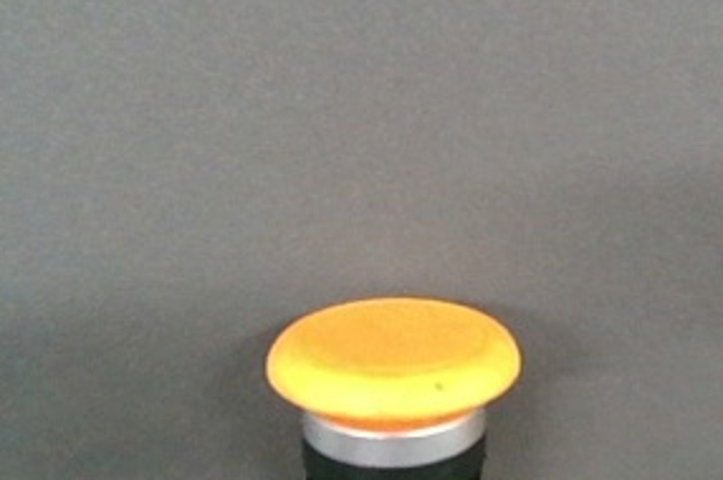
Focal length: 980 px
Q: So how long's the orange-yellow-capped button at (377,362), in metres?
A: 0.040m
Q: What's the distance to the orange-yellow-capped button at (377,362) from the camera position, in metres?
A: 0.150m
